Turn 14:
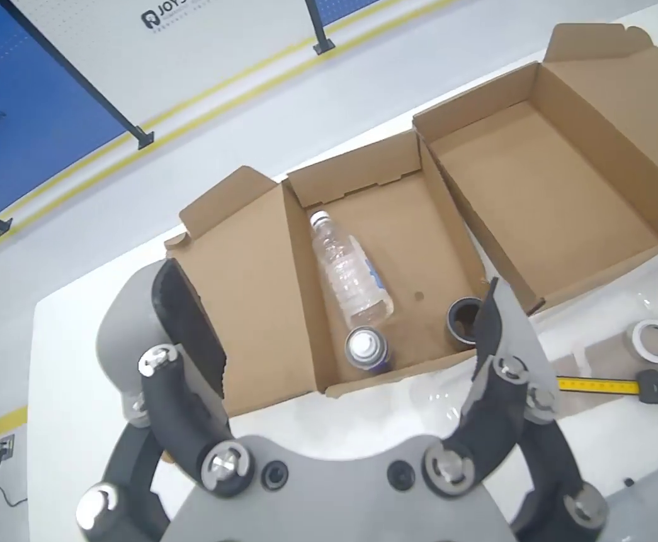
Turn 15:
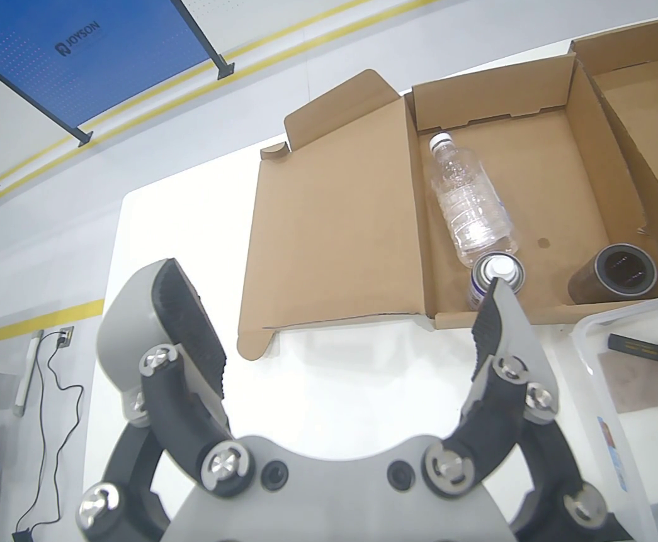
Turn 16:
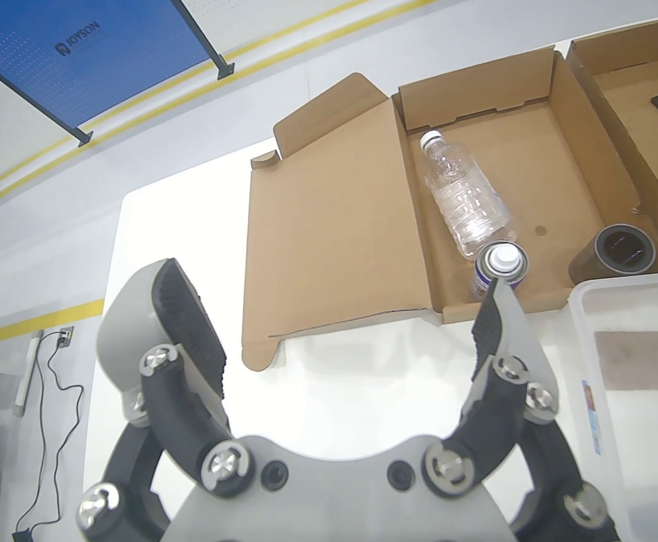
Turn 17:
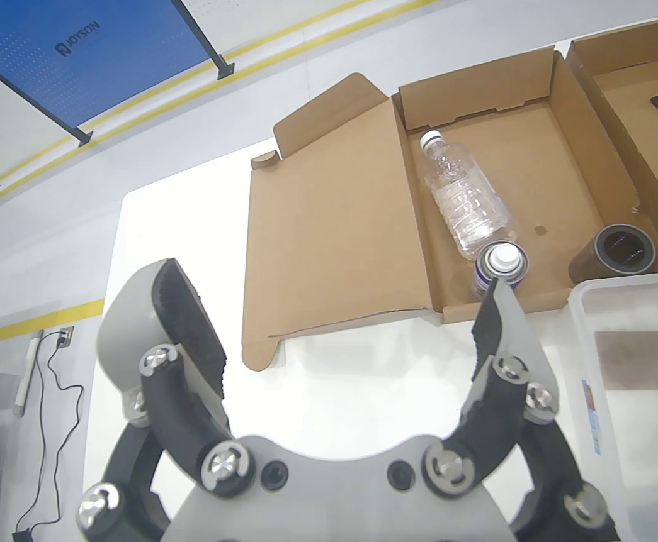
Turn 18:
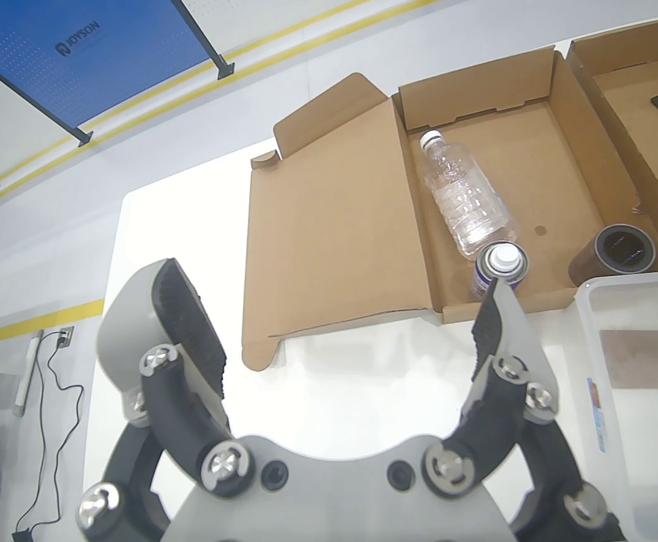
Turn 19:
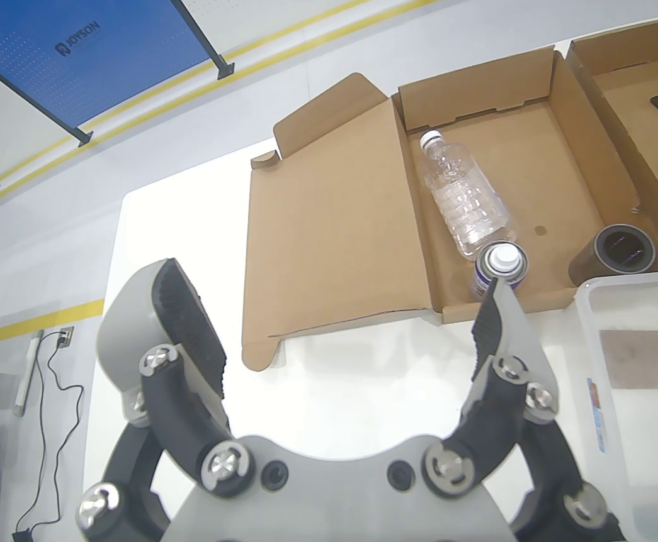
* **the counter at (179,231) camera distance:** 21.8 inches
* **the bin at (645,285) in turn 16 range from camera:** 9.3 inches
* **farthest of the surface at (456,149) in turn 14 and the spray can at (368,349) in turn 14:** the surface at (456,149) in turn 14
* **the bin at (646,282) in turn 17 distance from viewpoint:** 9.0 inches
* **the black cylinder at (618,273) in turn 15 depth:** 10.5 inches
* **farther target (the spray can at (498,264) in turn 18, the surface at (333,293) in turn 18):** the surface at (333,293) in turn 18
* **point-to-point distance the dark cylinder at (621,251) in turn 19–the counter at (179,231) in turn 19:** 24.7 inches
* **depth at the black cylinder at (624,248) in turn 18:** 10.4 inches
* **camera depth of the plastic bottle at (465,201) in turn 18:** 13.2 inches
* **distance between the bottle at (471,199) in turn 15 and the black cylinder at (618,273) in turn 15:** 6.1 inches
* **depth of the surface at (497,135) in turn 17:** 16.0 inches
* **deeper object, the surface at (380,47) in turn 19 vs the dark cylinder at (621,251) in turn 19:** the surface at (380,47) in turn 19
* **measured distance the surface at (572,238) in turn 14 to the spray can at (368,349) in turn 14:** 12.3 inches
